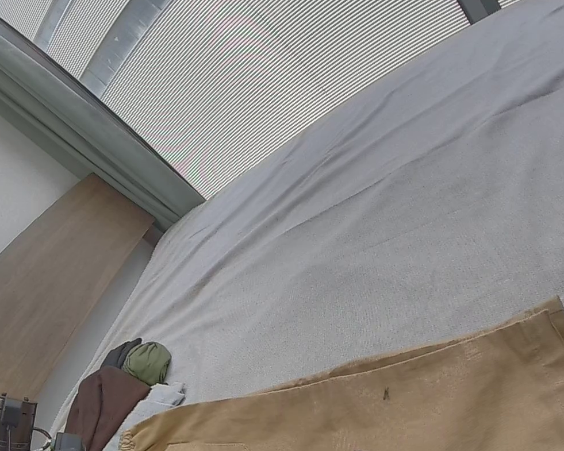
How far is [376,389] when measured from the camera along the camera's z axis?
204mm

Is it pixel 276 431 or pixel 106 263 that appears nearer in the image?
pixel 276 431

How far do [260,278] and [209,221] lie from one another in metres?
0.554

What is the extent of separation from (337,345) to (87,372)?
79.9cm

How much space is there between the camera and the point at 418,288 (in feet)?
0.932

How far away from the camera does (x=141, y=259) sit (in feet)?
4.082

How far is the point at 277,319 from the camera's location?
384 millimetres

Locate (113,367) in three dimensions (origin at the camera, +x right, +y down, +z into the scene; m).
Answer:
(-0.320, 0.263, 0.465)

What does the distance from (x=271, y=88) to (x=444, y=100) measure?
758 millimetres

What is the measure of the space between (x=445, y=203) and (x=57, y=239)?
3.918 ft

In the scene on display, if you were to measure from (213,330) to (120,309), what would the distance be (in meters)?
0.768

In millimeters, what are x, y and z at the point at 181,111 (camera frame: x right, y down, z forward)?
(-405, -504, 1235)

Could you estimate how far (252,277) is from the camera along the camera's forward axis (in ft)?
1.670

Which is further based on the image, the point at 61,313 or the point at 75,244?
the point at 75,244

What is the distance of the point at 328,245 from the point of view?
1.444ft

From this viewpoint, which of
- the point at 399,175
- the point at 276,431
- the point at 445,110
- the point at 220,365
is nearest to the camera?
the point at 276,431

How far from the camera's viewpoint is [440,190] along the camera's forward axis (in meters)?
0.375

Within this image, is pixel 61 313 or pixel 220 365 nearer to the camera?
pixel 220 365

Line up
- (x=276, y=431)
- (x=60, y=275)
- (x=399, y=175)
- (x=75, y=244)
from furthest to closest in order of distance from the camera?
(x=75, y=244) > (x=60, y=275) > (x=399, y=175) > (x=276, y=431)

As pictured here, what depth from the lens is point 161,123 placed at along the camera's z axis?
4.154ft

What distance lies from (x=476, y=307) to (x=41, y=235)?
124.9cm

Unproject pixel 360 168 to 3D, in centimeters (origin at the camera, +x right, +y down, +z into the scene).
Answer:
(14.4, -10.7, 56.9)

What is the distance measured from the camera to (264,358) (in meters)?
0.340
